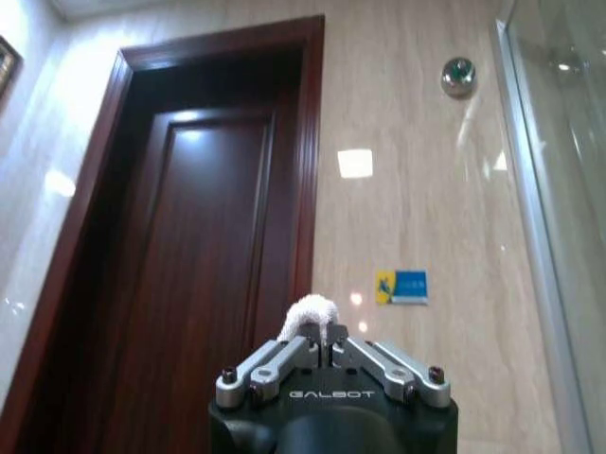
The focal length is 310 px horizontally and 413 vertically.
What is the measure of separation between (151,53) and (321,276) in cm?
93.7

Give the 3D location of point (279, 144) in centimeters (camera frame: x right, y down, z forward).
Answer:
(-8.4, -22.9, 104.4)

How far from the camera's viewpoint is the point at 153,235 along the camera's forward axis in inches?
40.70

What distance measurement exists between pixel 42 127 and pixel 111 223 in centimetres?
46.5

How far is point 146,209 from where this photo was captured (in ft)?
3.516

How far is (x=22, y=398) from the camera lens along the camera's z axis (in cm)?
80.0

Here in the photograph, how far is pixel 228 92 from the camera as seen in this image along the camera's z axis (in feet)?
3.756

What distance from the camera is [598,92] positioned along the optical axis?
75.7 cm

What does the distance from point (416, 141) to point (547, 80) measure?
36.2 cm

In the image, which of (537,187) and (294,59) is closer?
(537,187)

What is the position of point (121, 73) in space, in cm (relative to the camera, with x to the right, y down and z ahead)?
(-69.2, -45.5, 114.4)

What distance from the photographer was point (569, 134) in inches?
29.19

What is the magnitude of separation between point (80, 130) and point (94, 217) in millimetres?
313

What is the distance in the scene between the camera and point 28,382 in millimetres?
809

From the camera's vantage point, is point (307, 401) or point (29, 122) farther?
point (29, 122)

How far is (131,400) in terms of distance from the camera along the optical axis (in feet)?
2.862

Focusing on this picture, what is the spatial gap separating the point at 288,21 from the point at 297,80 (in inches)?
5.93

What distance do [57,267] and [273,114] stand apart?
767mm

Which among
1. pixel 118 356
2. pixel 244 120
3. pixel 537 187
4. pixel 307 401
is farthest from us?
pixel 244 120

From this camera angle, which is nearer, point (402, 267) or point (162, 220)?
point (402, 267)

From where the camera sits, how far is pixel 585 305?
0.621 meters

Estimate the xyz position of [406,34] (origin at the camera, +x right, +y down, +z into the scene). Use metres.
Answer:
(0.324, -0.473, 0.956)

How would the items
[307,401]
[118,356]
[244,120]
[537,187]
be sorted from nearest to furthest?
[307,401] → [537,187] → [118,356] → [244,120]
